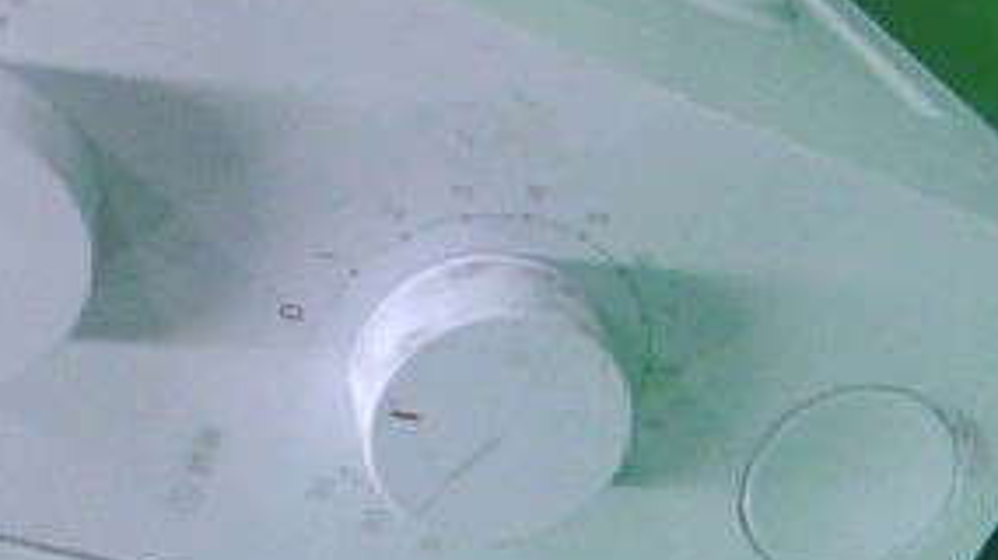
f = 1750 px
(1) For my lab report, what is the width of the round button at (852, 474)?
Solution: ~3.4 cm
